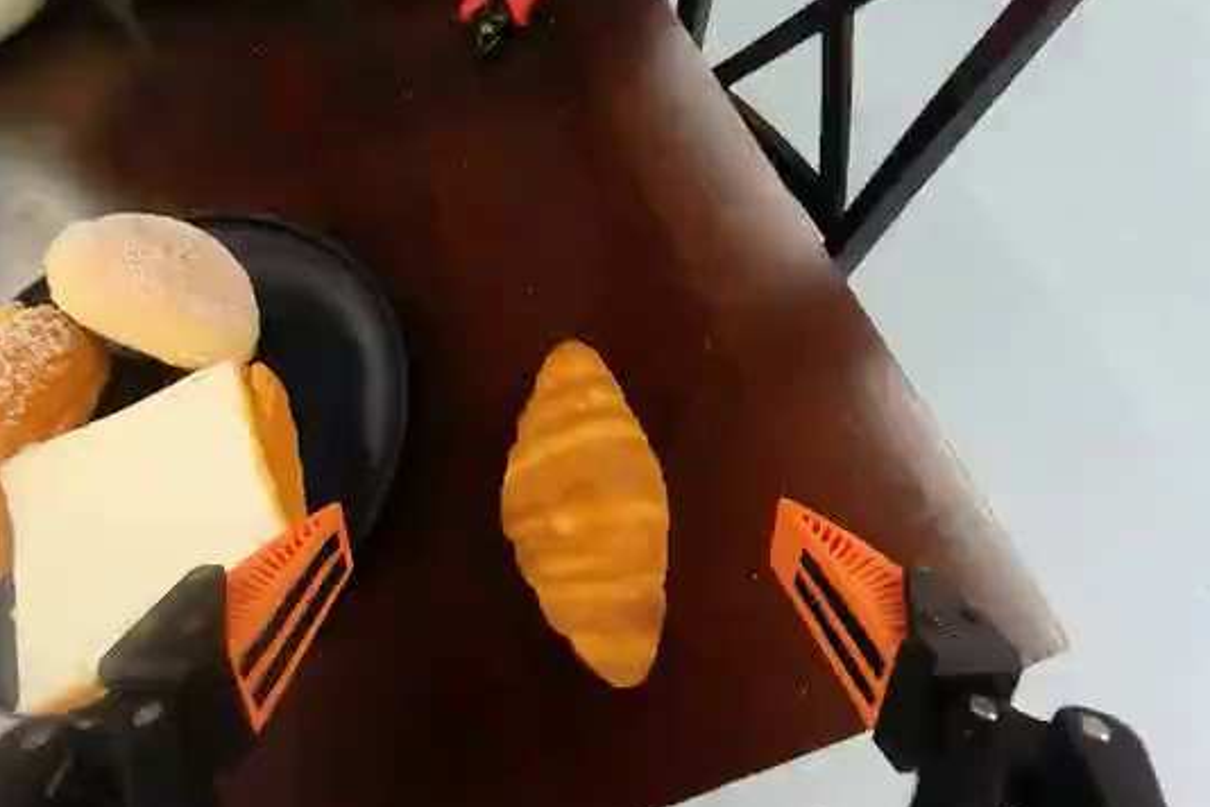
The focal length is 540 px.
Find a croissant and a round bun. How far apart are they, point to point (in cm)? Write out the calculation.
Croissant: pixel (585, 508), depth ≈ 20.5 cm
Round bun: pixel (157, 286), depth ≈ 24.2 cm
Gap across the image ≈ 21.3 cm
Depth gap = 24.2 - 20.5 = 3.7 cm
Straight-line distance = sqrt(gap across the image^2 + depth gap^2) = sqrt(21.3^2 + 3.7^2) = 21.6 cm
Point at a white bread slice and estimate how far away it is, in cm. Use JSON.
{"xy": [143, 508], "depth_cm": 21.4}
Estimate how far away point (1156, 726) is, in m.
0.79
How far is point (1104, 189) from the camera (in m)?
1.17
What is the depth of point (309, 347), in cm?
28.6
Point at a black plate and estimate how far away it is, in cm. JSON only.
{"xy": [352, 352], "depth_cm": 28.1}
